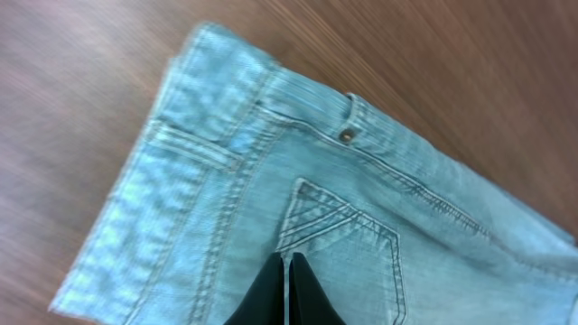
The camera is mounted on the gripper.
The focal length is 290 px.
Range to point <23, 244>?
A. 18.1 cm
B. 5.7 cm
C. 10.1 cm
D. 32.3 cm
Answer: A.
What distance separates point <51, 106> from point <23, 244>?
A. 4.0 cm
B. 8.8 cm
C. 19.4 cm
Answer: B.
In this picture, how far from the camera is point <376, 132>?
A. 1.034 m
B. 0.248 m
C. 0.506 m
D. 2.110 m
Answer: B.
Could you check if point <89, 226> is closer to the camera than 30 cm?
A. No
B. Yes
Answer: B.
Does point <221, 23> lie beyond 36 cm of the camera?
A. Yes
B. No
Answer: B.
